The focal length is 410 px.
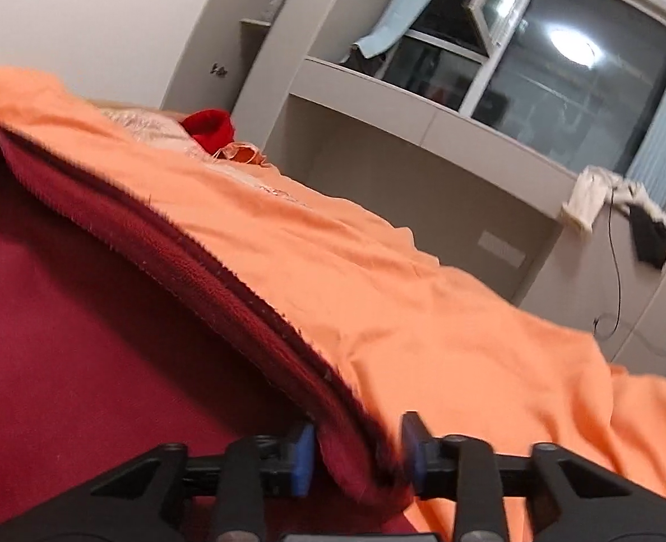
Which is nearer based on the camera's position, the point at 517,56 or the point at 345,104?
the point at 345,104

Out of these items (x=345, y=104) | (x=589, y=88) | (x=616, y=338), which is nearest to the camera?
(x=616, y=338)

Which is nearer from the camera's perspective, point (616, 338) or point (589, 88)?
point (616, 338)

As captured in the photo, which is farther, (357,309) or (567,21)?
(567,21)

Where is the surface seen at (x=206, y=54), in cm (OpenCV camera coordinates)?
(-67.3, -115.0, 190.5)

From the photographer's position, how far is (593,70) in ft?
6.52

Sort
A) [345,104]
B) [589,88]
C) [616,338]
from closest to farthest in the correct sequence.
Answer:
[616,338]
[345,104]
[589,88]

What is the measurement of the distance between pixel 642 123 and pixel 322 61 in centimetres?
193.6

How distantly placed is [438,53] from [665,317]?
194.0 centimetres

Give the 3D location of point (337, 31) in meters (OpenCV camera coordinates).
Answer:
(0.001, -1.211, 1.844)

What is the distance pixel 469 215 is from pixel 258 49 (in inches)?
60.46

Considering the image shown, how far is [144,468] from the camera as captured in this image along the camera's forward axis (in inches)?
2.94

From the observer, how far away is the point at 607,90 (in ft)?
6.49

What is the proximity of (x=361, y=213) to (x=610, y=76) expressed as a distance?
2.10 meters

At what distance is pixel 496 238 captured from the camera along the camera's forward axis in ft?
6.72

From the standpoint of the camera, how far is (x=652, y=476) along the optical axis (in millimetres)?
199

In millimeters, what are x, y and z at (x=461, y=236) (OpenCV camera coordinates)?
(676, -191, 2121)

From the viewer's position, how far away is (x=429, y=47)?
2.27 m

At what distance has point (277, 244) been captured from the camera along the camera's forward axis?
1.308 ft

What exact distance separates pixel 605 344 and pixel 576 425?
4.812 feet

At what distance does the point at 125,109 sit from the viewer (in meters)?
0.97

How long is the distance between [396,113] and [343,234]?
4.332 ft

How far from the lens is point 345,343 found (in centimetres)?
27.9
